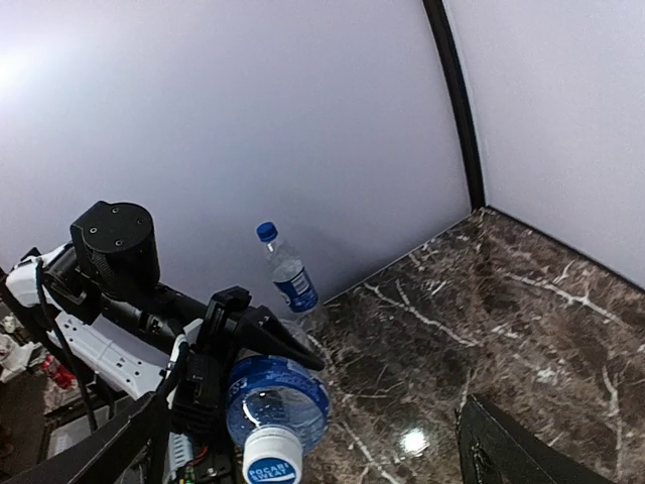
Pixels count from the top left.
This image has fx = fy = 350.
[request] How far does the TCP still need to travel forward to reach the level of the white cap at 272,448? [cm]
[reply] around 3.0 centimeters
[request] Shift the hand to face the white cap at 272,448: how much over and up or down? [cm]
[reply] left: 2.1 centimeters, down: 6.9 centimeters
